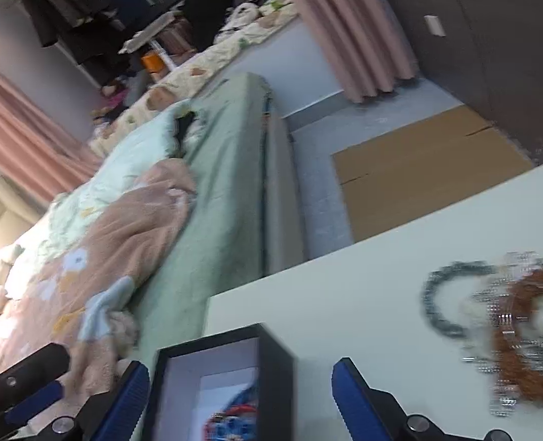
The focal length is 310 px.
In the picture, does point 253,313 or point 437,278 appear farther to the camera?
point 253,313

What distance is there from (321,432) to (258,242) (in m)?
0.410

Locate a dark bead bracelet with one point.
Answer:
(437,298)

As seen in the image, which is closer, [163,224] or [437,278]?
[437,278]

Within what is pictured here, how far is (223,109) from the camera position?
3.409ft

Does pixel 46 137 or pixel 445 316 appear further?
pixel 46 137

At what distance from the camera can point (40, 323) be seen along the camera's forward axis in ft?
1.434

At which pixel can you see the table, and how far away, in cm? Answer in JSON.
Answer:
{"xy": [341, 298], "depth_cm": 26.0}

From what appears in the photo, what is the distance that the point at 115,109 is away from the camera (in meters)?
2.056

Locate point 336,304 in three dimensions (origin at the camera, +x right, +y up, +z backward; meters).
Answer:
(0.057, -0.071, -0.259)

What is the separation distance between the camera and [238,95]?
110.0 cm

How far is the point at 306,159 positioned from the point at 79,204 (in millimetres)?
994

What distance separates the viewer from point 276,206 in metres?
0.781

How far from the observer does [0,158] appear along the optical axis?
160.4cm

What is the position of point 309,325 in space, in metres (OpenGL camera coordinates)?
(0.034, -0.089, -0.255)

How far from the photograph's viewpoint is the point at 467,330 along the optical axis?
180 millimetres

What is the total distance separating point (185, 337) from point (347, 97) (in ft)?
4.958

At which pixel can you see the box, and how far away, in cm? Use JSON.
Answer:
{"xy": [275, 414], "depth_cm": 17.3}

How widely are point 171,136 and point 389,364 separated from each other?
80.9 centimetres

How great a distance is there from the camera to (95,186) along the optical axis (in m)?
0.875
